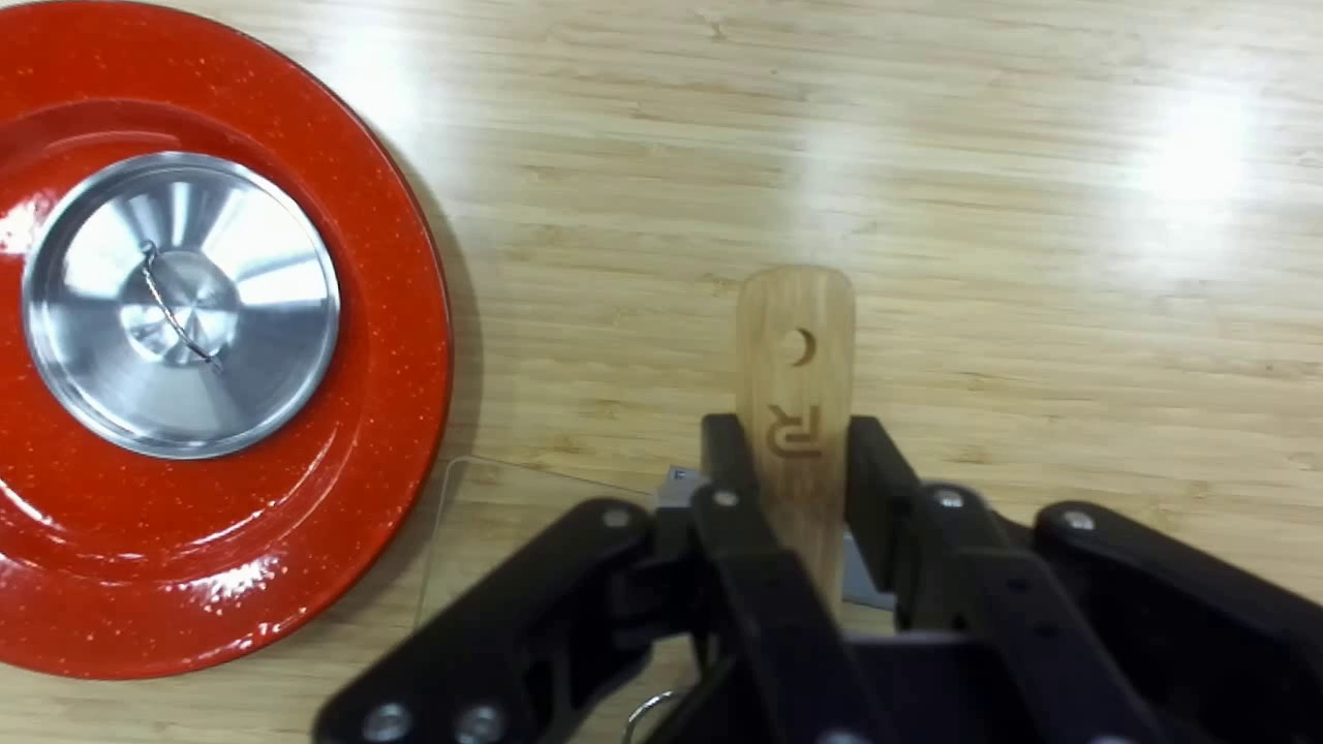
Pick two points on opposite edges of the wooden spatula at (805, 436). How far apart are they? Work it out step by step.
Physical span ≈ 2.2 cm
Edge pixels: (745, 434), (846, 438)
Apparent span = √((846 - 745)² + (438 - 434)²) = 101 px
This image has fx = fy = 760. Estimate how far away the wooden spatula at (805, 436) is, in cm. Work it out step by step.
Depth = focal length · physical span / apparent span = 760 · 2.2 / 101 = 16.6 cm
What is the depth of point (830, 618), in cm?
9.1
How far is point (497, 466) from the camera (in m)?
0.316
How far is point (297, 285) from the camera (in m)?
0.298
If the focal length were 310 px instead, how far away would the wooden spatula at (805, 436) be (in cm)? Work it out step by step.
Depth = focal length · physical span / apparent span = 310 · 2.2 / 101 = 6.8 cm
